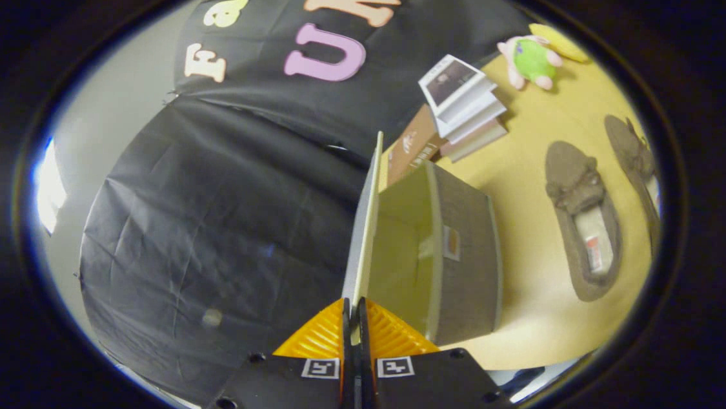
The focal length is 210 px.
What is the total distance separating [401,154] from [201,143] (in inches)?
37.74

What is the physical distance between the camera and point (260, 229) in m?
0.775

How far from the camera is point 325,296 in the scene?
754mm

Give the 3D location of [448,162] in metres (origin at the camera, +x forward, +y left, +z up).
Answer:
(0.499, -0.217, 0.125)

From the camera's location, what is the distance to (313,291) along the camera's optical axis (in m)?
0.744

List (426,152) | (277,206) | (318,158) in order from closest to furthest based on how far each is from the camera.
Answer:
1. (426,152)
2. (277,206)
3. (318,158)

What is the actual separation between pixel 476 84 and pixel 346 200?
819mm

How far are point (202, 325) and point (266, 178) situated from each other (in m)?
0.773

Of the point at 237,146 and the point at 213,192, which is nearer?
the point at 213,192

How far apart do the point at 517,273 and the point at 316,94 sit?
103.0cm

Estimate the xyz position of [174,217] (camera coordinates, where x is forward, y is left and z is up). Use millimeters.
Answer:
(613, 774, -42)

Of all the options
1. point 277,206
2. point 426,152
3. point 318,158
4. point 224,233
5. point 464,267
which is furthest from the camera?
point 318,158

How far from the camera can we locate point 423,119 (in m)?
0.539

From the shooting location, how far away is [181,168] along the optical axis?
0.705 m

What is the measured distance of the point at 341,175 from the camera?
1037 millimetres

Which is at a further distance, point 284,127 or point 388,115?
point 284,127

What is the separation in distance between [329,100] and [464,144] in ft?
2.347

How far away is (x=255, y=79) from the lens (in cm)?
76.4

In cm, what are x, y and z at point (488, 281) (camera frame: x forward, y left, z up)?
(23.4, -17.2, -11.5)

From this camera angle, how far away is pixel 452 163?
1.599ft

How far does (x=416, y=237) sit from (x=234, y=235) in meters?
0.675

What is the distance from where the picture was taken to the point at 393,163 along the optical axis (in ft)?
2.208

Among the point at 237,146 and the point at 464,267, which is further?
the point at 237,146
